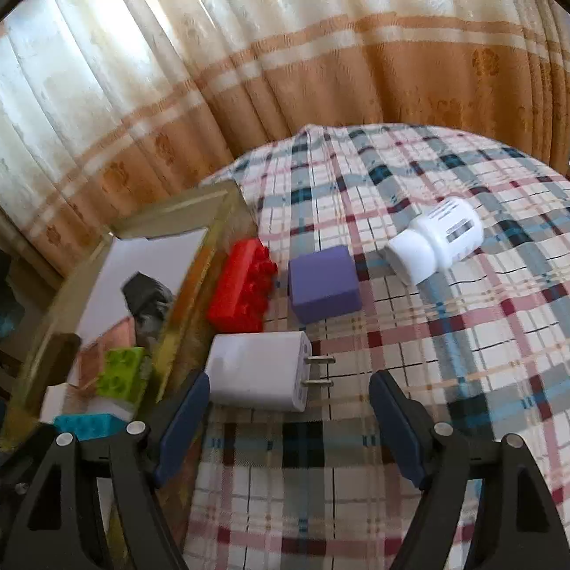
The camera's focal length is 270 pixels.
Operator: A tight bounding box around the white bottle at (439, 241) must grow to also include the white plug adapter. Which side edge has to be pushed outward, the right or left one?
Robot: left
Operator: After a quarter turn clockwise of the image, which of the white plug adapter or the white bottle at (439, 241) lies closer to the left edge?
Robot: the white plug adapter
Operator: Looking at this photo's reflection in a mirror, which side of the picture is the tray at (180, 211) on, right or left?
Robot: right
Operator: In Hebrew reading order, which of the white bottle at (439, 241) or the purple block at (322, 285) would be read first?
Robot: the white bottle
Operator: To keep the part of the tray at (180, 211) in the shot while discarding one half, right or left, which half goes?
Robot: right
